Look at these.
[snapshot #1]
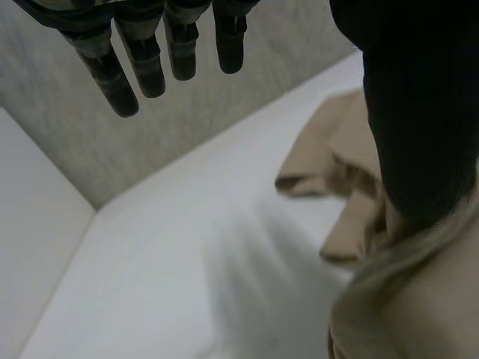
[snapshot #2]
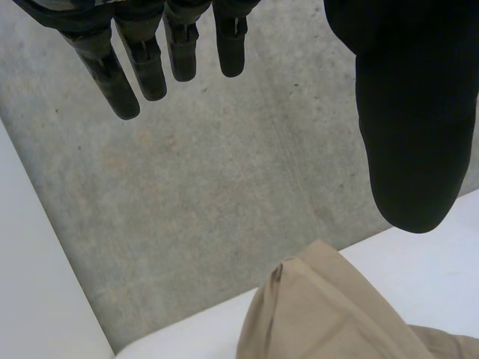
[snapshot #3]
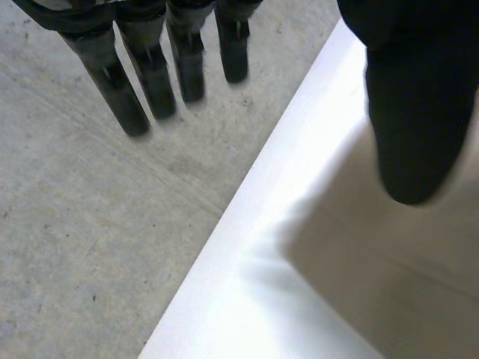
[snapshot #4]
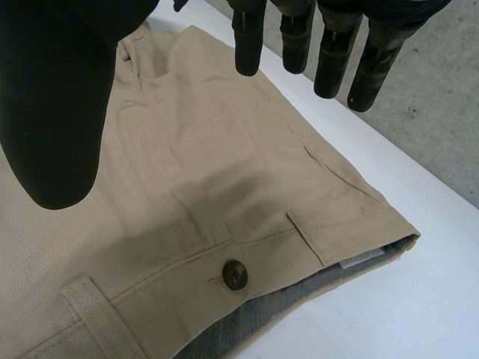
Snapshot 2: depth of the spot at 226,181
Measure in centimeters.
70.3 centimeters
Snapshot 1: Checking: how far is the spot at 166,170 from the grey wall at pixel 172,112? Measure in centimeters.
14.1 centimeters
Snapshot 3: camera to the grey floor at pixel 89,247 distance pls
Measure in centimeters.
42.9 centimeters
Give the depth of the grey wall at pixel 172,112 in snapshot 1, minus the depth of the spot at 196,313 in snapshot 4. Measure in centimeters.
54.8 centimeters
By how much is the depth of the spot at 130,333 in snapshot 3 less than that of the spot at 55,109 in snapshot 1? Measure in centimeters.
22.1 centimeters
